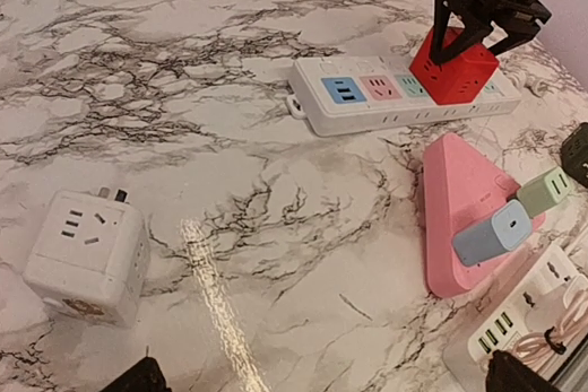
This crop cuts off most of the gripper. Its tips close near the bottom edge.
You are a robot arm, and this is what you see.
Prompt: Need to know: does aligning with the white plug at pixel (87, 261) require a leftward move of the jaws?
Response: Yes

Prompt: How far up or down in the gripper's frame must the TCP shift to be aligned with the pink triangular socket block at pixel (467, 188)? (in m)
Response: down 0.04

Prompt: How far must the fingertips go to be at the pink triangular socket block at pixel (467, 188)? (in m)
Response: 0.23

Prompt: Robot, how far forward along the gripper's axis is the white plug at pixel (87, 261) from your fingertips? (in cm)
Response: 7

